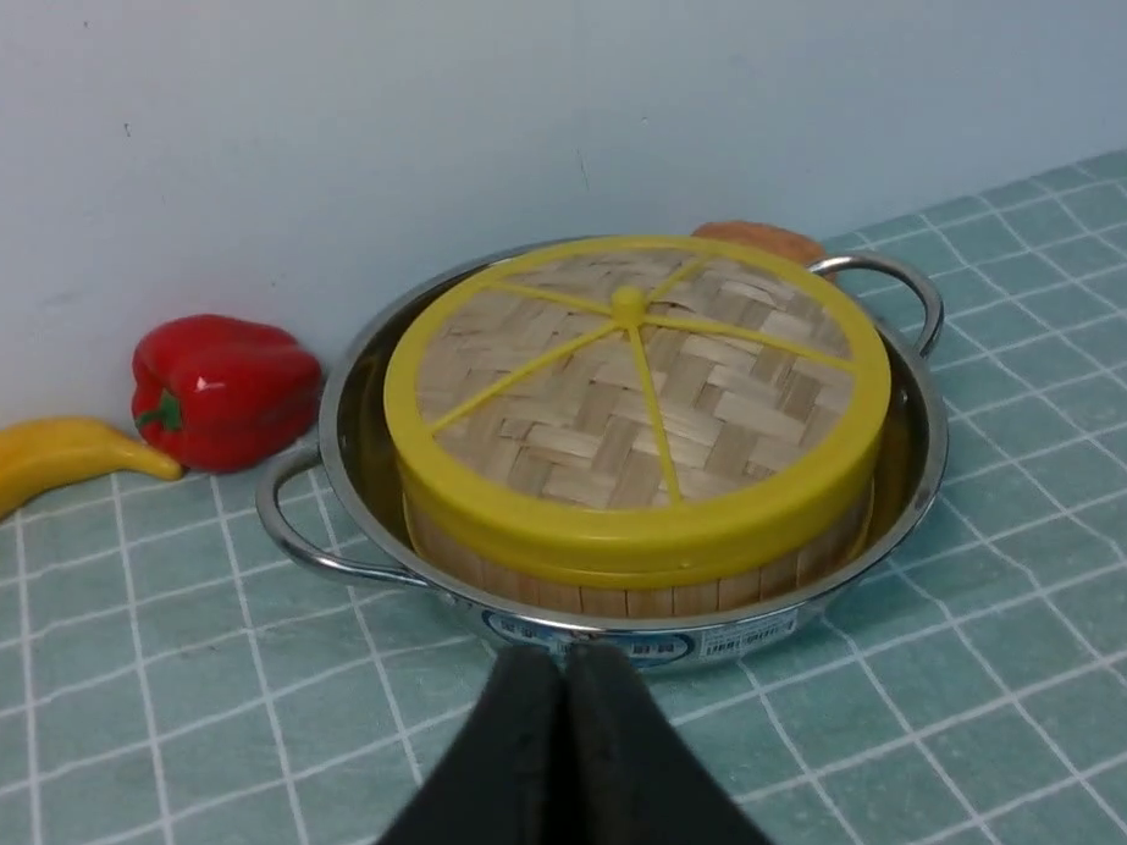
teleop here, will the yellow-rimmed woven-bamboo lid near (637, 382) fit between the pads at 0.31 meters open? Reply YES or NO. YES
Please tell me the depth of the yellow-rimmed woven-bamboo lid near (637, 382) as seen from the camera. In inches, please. 17.4 inches
